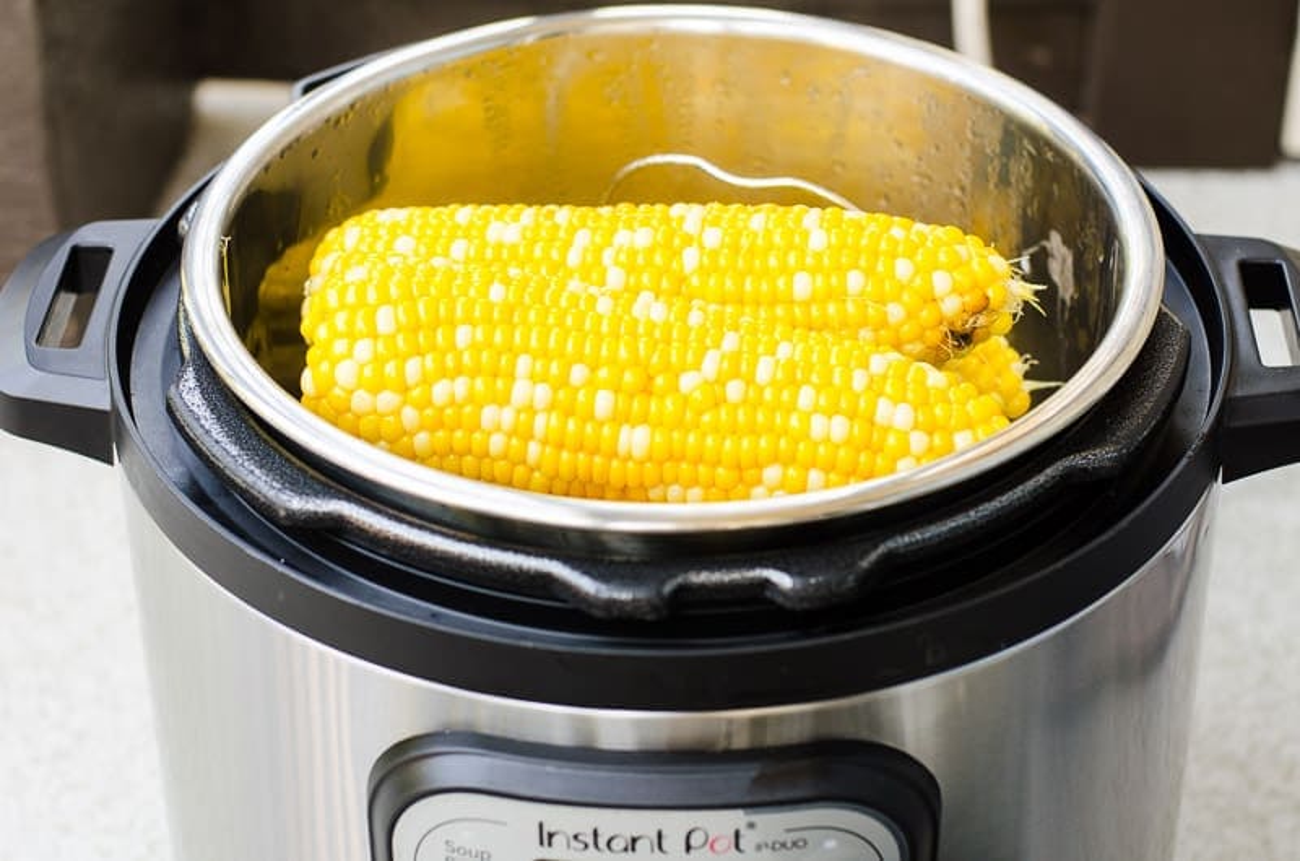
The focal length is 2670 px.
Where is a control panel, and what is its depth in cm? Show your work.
Pixel: (636, 832)
Endpoints: (397, 827), (899, 837)
Size in the image = sqrt((899 - 397)**2 + (837 - 827)**2) = 502 px
Actual size ~ 12.0 cm
Depth = focal length * actual size / size in the image = 2670 * 12.0 / 502 = 63.8 cm
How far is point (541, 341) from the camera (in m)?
0.682
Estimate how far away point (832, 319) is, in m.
0.714
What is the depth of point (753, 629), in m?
0.621
